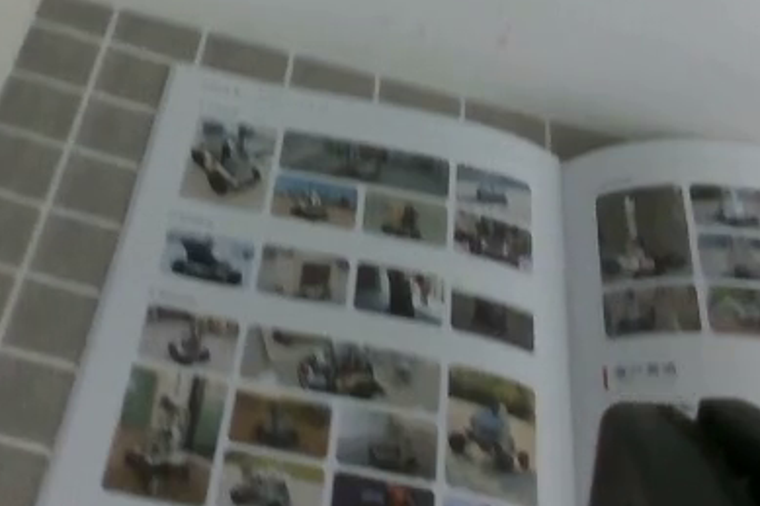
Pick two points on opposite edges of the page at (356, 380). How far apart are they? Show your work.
Physical size ≈ 22.2 cm
Edges: (98, 314), (569, 435)
Apparent size = √((569 - 98)² + (435 - 314)²) = 486 px
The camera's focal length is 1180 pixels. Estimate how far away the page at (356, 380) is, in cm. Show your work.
Depth = focal length · physical size / apparent size = 1180 · 22.2 / 486 = 53.9 cm
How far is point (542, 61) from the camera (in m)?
0.634
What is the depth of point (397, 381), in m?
0.537
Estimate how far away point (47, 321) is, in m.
0.532
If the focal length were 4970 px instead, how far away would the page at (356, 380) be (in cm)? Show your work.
Depth = focal length · physical size / apparent size = 4970 · 22.2 / 486 = 227.0 cm
